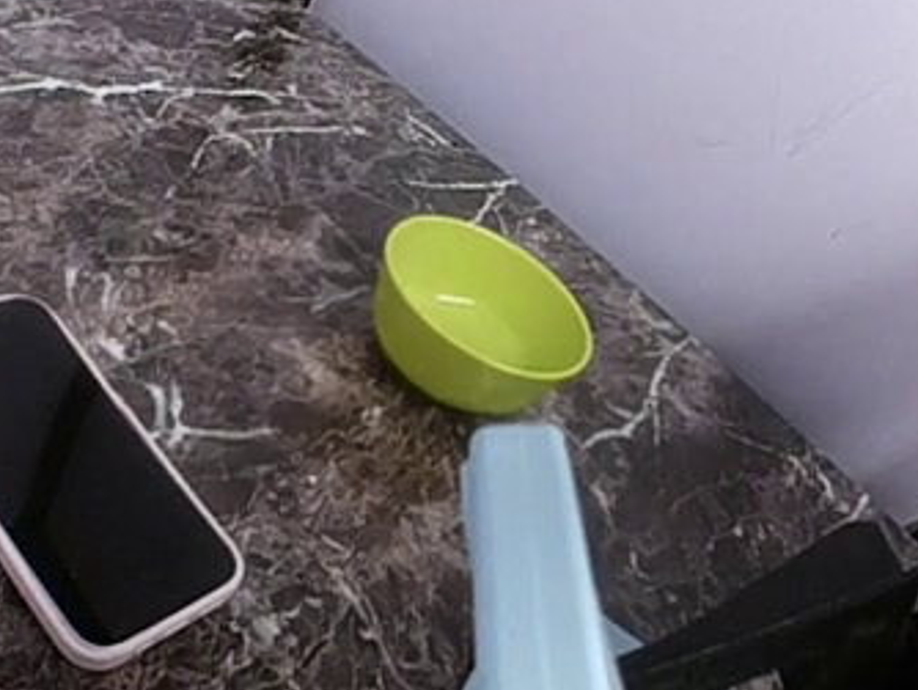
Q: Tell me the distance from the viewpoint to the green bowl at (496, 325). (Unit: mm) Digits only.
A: 492
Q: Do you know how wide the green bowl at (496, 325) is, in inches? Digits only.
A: 4.2
